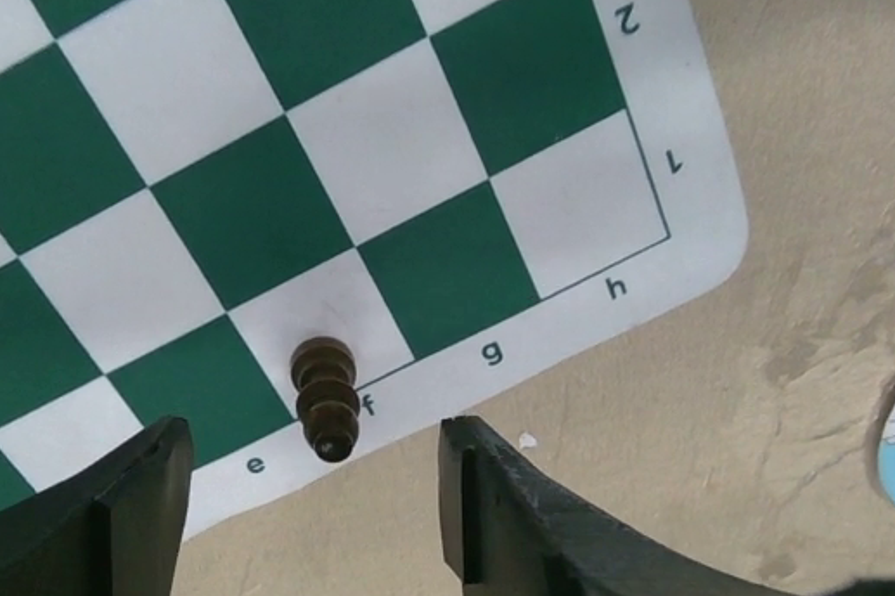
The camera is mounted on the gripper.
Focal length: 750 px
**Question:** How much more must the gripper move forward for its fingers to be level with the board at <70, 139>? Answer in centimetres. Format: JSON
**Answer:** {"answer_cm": 6.2}

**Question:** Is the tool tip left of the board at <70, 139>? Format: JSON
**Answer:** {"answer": false}

